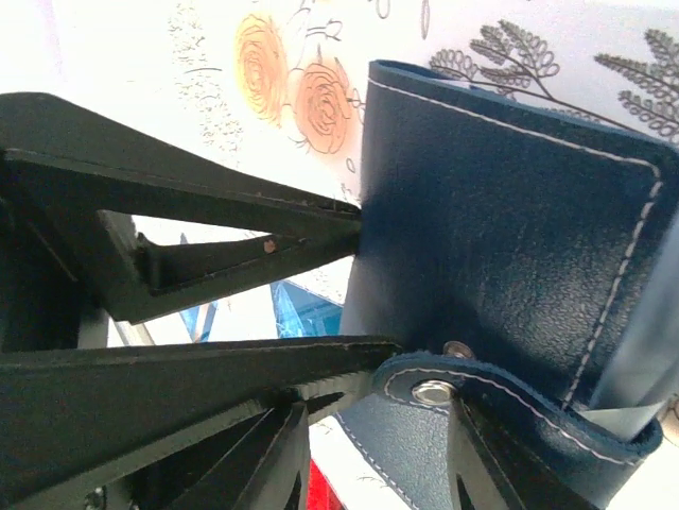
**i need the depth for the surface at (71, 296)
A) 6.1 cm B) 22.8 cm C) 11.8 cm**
C)

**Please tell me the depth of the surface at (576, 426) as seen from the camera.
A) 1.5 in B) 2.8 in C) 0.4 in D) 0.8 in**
B)

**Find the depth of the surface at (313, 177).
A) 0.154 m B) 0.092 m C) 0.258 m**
A)

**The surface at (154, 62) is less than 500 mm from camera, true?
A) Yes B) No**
A)

